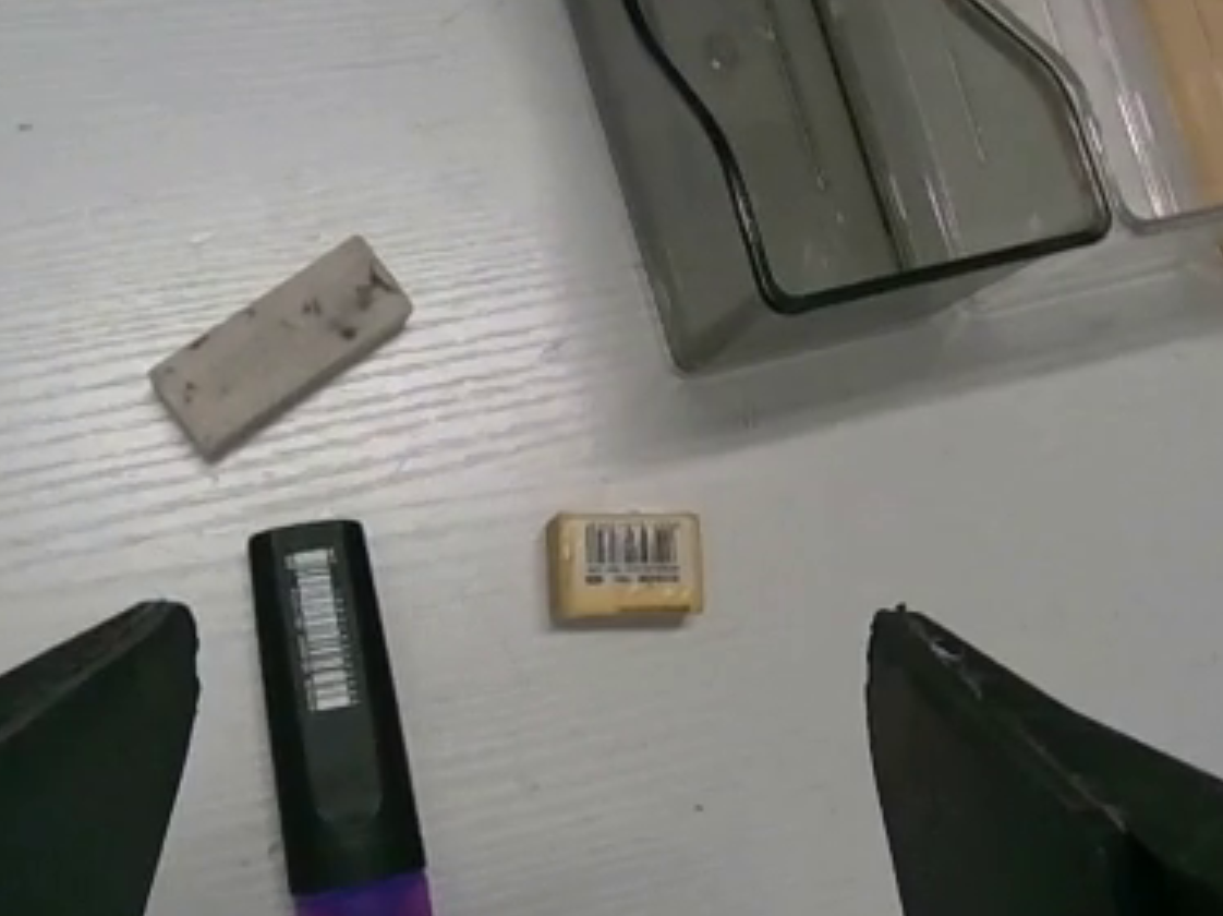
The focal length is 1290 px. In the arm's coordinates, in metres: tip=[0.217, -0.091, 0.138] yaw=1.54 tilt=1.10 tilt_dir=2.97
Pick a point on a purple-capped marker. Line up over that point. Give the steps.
Purple-capped marker: pixel (338, 740)
Going straight down, the gripper lands at: (390, 682)
Offset right in the picture: about -0.010 m
Offset up in the picture: about -0.012 m
Picture right, in the arm's axes = (cos(yaw), sin(yaw)) = (cos(1.54), sin(1.54)) = (0.031, 1.000)
Picture up, in the arm's axes = (-sin(yaw), cos(yaw)) = (-1.000, 0.031)
Move = offset right * picture right + offset up * picture up = -0.010 * (0.031, 1.000) + (-0.012) * (-1.000, 0.031) = (0.012, -0.010) m
Goal = tip + move = (0.217, -0.091) + (0.012, -0.010) = (0.229, -0.101) m
Distance to move = sqrt(0.012^2 + (-0.010)^2) = 0.016 m
Lined up before moving (within 0.02 m)? 0.016 < 0.02, so yes
